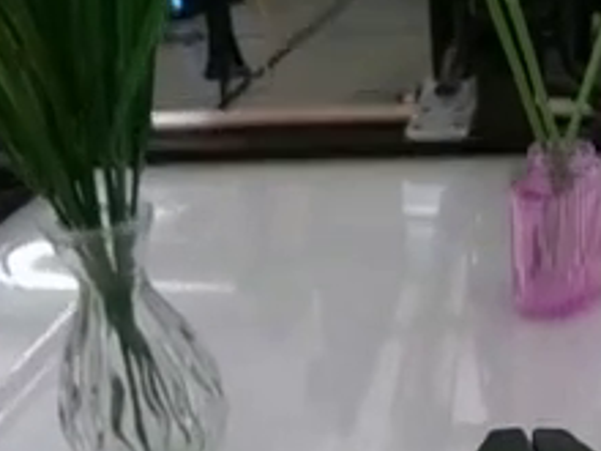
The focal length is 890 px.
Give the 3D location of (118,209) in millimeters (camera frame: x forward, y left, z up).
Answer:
(315, 59, 4)

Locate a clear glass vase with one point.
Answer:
[135,389]

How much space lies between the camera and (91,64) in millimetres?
285

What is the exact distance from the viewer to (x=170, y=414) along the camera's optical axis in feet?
1.118

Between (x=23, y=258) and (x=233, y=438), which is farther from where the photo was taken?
(x=23, y=258)

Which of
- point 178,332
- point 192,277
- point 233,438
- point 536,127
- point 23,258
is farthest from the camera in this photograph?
point 23,258

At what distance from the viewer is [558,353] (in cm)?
41.7

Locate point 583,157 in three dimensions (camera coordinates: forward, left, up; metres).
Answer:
(0.448, -0.146, 0.036)

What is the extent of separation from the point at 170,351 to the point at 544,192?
0.203 m

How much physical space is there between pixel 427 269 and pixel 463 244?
0.042 meters

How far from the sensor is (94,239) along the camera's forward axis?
31.6cm

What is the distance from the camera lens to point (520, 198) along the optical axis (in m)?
0.440

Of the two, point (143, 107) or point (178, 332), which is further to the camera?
point (178, 332)

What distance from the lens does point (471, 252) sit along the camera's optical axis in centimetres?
54.3

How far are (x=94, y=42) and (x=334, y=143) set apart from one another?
468mm

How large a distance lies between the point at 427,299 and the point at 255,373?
11.0 cm

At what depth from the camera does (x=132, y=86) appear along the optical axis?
0.287 metres

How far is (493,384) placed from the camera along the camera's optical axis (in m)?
0.402
